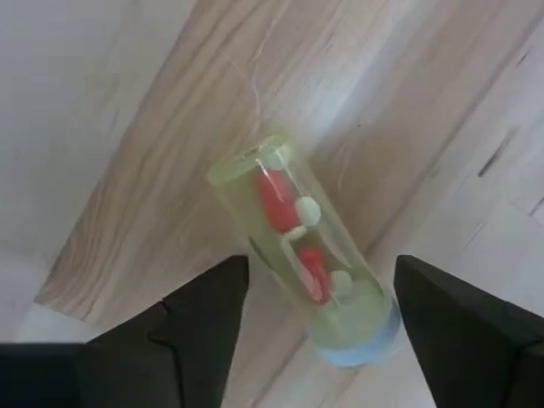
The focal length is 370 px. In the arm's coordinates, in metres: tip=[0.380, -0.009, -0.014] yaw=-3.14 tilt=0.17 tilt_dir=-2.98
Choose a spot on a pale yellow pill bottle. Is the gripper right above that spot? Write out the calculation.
Pale yellow pill bottle: pixel (300, 261)
Spot straight below the gripper: (319, 268)
Offset right in the picture ≈ -0.008 m
Offset up in the picture ≈ 0.008 m
Picture right, in the arm's axes = (cos(yaw), sin(yaw)) = (cos(-3.14), sin(-3.14)) = (-1.000, -0.002)
Picture up, in the arm's axes = (-sin(yaw), cos(yaw)) = (0.002, -1.000)
Move = offset right × picture right + offset up × picture up = -0.008 × (-1.000, -0.002) + 0.008 × (0.002, -1.000) = (0.008, -0.008) m
New position = tip + move = (0.380, -0.009) + (0.008, -0.008) = (0.388, -0.017) m
Length of the move = √(0.008² + (-0.008)²) = 0.011 m
Lined up (within 0.02 m)? 0.011 < 0.02, so yes
